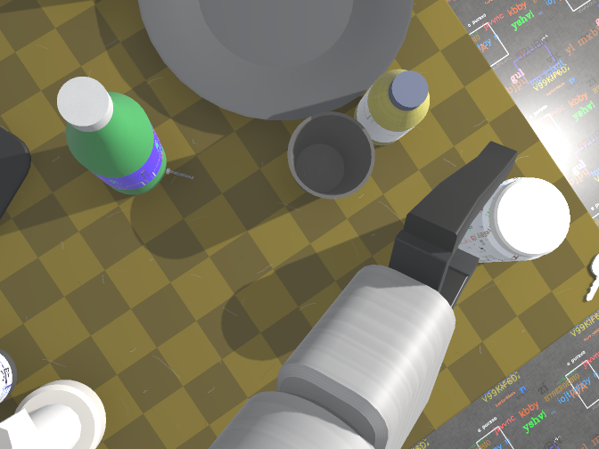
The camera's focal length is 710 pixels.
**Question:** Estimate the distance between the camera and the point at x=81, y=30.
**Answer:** 25.8 in

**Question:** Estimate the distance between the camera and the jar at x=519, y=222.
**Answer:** 21.8 in

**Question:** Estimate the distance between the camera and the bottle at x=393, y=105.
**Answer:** 22.9 in

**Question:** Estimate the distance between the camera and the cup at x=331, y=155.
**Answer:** 26.2 in

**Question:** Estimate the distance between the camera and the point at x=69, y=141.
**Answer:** 19.7 in

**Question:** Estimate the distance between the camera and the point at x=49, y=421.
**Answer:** 21.0 in

